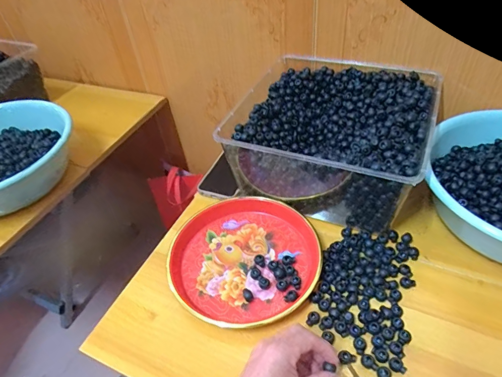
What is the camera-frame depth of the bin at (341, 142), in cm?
60.7
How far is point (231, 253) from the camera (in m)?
0.53
